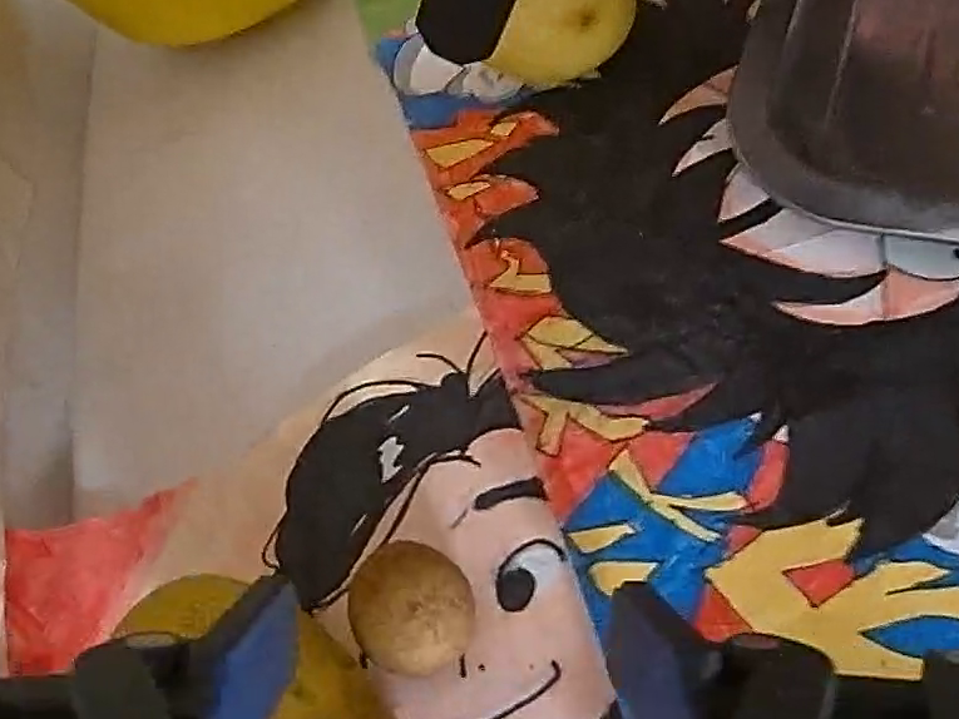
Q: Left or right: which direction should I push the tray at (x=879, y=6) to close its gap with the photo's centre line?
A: Left.
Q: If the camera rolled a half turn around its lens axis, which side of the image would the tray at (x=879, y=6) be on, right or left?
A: Left.
